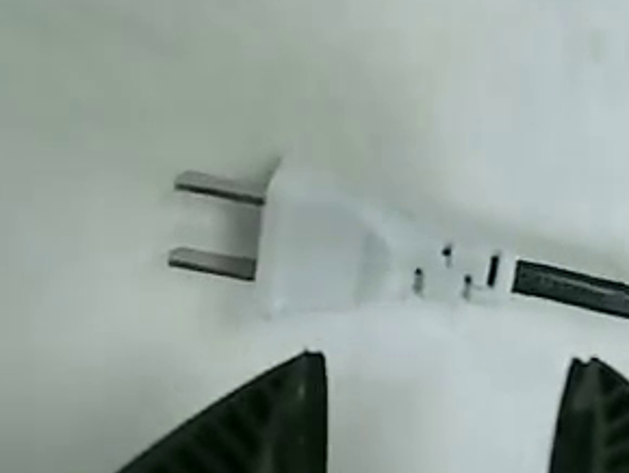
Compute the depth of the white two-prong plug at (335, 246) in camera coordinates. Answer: Approximately 15.3cm.
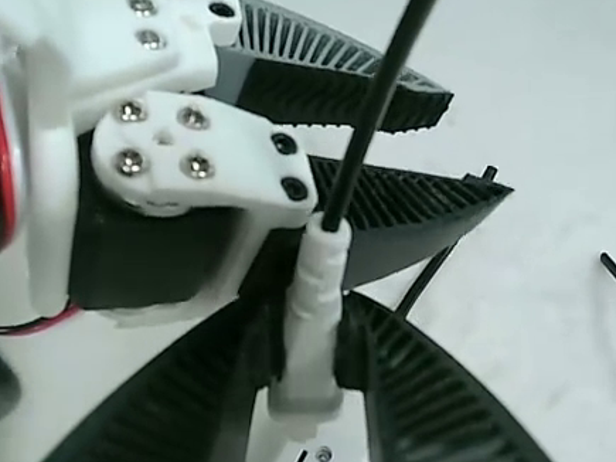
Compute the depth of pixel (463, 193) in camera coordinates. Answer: Approximately 13.3cm.
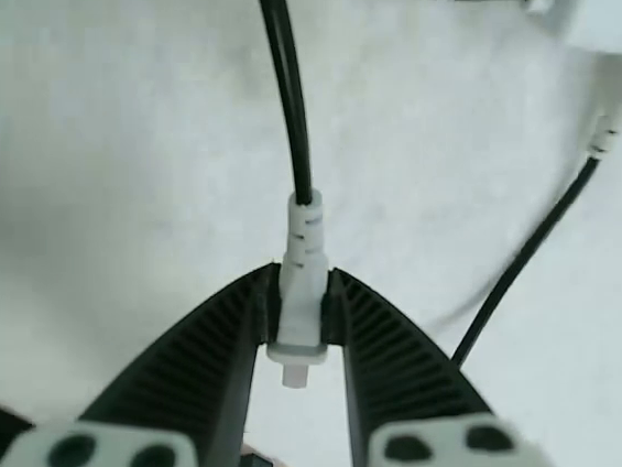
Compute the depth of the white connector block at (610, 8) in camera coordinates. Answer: Approximately 14.0cm.
